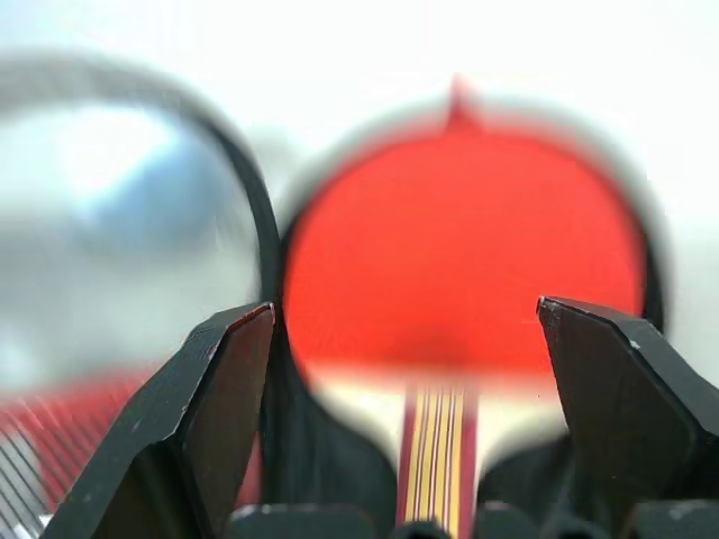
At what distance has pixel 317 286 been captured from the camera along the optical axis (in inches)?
7.96

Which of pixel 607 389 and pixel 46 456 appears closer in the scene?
pixel 607 389

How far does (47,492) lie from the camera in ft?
0.528

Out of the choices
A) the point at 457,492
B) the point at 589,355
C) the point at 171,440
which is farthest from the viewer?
the point at 457,492

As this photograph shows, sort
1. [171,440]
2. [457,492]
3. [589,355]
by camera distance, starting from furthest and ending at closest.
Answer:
1. [457,492]
2. [589,355]
3. [171,440]

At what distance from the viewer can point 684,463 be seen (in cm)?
6.0

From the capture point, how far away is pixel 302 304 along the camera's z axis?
0.199 m

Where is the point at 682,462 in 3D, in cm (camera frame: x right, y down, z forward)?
(4.5, 2.7, 6.0)

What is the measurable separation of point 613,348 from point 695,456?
20mm

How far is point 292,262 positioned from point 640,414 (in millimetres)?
164

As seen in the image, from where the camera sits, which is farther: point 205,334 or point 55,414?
point 55,414

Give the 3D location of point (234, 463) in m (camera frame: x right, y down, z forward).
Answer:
(-0.020, 0.033, 0.074)

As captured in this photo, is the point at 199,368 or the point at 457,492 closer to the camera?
the point at 199,368

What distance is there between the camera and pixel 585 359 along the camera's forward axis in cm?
8.4

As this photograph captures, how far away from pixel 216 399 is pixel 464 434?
0.372ft

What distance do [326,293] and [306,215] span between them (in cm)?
4.7

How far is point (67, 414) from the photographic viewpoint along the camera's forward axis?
0.170 metres

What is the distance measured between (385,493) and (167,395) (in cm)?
11.4

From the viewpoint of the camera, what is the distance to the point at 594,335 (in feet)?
0.265

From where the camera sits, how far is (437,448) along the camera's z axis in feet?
0.512

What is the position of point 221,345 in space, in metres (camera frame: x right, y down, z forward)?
(-0.022, 0.013, 0.073)

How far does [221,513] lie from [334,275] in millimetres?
141

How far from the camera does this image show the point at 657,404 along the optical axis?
0.064 metres
